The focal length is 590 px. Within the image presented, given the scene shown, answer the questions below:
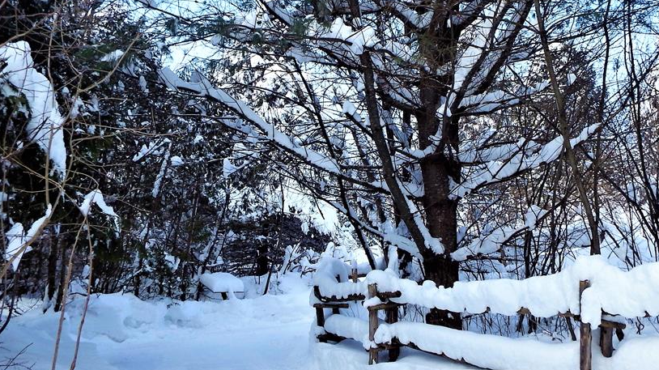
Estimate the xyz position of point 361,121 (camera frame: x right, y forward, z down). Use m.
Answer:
(0.42, 7.69, -0.84)

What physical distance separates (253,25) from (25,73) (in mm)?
2606

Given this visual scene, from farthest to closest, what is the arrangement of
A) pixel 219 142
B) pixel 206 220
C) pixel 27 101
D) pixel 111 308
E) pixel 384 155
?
pixel 206 220 > pixel 111 308 > pixel 219 142 > pixel 384 155 > pixel 27 101

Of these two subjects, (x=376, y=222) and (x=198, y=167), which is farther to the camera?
(x=198, y=167)

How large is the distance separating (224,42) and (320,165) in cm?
188

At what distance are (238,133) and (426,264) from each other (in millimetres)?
3018

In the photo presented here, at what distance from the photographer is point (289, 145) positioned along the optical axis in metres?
7.42

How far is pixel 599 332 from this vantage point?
4.24 metres

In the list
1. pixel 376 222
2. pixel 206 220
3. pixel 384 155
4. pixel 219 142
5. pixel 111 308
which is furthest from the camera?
pixel 206 220

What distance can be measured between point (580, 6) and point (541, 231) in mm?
2883

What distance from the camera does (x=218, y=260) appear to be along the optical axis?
26.7 meters

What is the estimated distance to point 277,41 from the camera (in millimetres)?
6633

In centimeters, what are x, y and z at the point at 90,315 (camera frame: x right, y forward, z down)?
(-538, 1360, 294)

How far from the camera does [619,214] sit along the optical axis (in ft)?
38.1

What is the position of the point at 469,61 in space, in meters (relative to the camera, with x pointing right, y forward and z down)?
(1.51, 6.26, -1.32)

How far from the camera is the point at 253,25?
6.89 meters

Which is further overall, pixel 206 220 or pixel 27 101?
pixel 206 220

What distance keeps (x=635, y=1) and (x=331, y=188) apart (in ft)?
16.0

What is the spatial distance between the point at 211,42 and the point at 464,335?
14.6 ft

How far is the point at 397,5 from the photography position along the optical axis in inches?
244

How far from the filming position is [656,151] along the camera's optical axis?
7181 mm

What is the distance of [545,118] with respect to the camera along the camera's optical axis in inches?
254

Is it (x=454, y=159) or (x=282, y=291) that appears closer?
(x=454, y=159)
